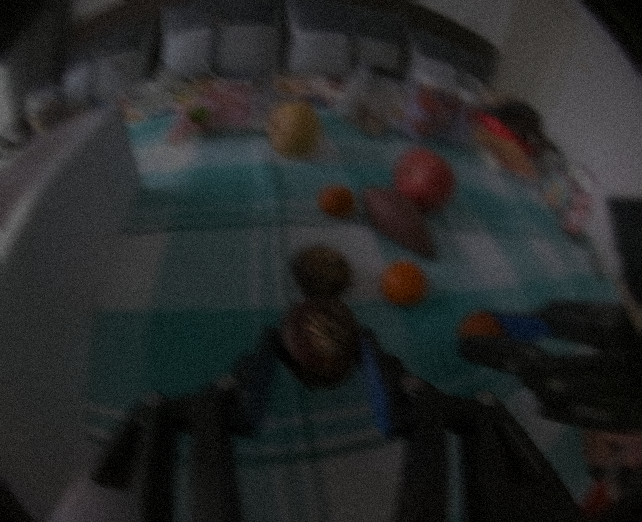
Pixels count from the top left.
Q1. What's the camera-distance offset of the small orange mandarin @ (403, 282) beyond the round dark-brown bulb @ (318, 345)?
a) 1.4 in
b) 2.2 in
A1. b

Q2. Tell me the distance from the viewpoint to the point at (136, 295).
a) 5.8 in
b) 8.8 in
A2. a

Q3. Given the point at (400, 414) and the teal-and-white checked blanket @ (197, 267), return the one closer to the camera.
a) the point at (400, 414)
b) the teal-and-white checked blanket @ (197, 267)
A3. a

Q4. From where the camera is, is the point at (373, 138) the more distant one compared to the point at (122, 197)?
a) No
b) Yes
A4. b

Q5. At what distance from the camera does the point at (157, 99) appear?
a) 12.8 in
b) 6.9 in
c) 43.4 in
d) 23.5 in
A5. d

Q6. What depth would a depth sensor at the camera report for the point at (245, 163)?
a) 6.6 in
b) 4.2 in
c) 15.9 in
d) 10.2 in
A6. d

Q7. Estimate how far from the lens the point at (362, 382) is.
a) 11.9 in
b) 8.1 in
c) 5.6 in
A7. c

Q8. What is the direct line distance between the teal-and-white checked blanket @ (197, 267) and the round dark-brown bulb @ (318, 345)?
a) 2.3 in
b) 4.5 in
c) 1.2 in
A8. b

